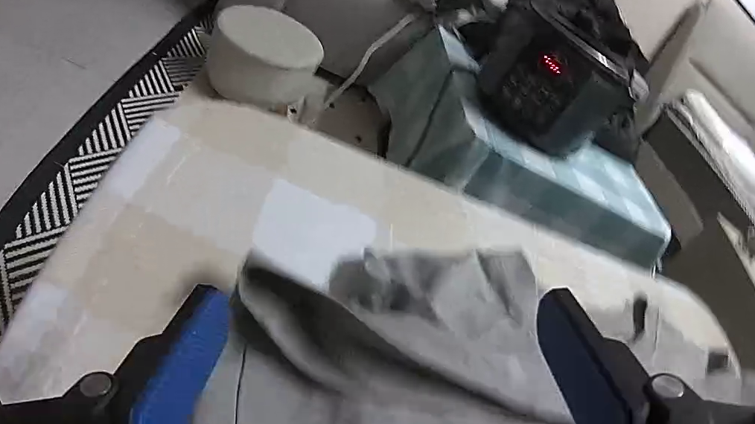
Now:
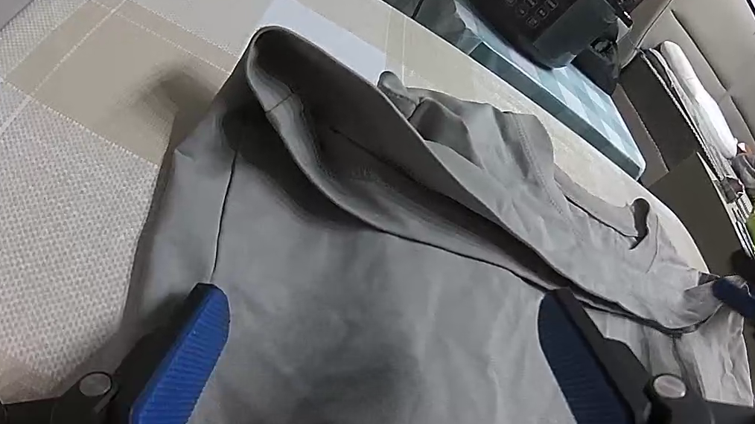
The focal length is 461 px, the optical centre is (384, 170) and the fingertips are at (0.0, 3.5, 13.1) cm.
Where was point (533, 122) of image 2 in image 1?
[517, 259]
